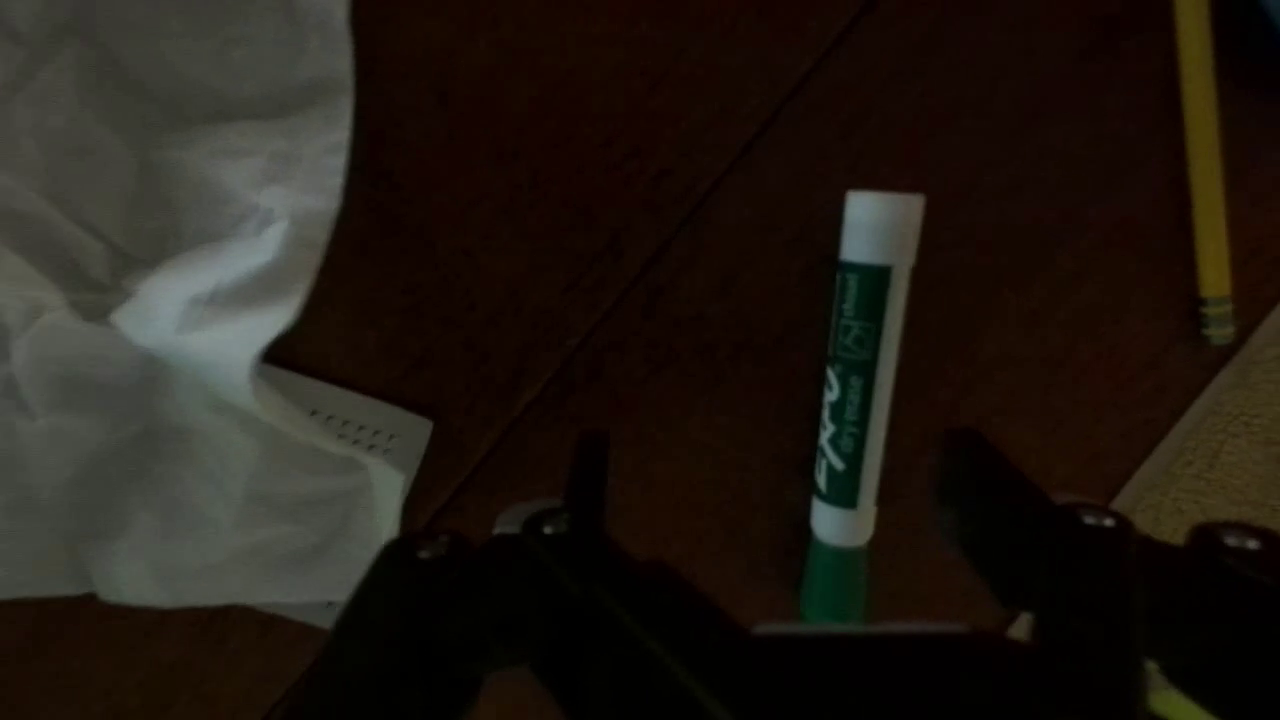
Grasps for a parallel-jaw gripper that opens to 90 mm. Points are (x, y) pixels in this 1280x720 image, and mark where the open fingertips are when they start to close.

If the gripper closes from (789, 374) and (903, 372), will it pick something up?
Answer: Yes

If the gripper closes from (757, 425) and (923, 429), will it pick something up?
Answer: Yes

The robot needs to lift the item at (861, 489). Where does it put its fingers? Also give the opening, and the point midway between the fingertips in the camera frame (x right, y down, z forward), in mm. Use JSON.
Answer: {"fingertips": [[775, 419], [908, 418]], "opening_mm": 39, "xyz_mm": [54, 15, 199]}

